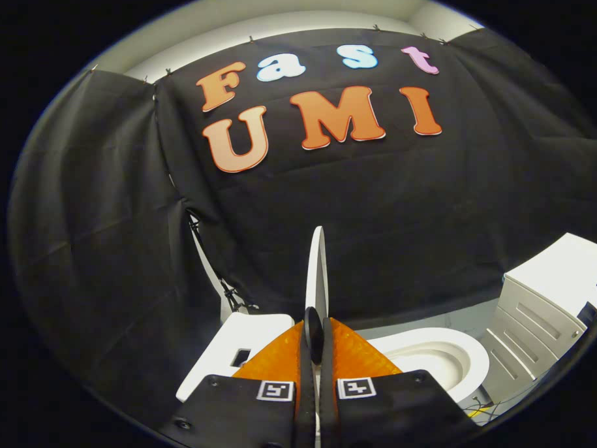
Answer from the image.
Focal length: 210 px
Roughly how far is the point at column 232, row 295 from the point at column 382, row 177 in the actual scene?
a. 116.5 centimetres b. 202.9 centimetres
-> a
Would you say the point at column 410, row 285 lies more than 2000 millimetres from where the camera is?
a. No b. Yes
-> a
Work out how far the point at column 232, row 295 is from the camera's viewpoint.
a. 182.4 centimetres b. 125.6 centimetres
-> b
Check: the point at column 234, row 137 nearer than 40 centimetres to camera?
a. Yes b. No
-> b
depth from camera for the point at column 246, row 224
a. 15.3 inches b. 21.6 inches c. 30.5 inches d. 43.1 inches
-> d
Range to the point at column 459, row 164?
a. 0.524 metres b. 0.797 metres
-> b
